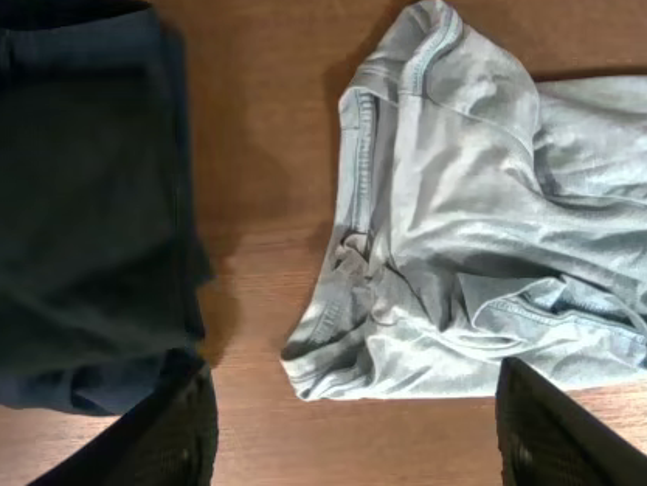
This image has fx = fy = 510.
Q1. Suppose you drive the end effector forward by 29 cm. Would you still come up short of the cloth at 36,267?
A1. No

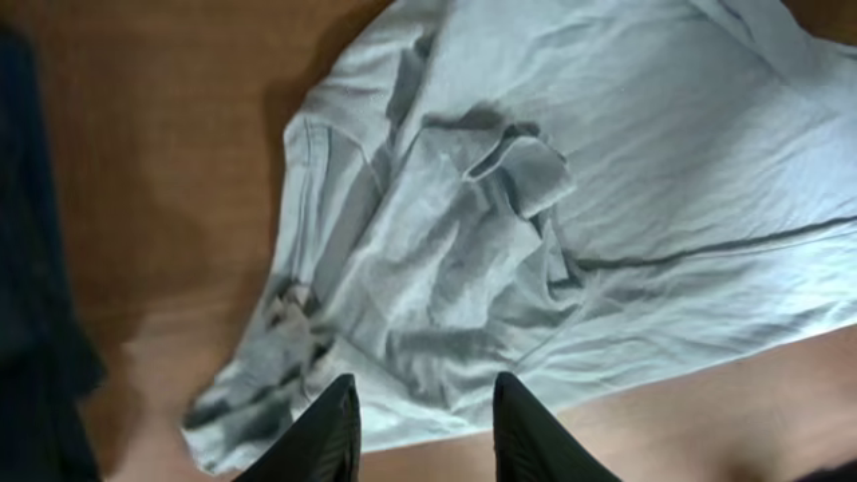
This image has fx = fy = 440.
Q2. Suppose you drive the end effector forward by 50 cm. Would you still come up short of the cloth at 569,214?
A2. No

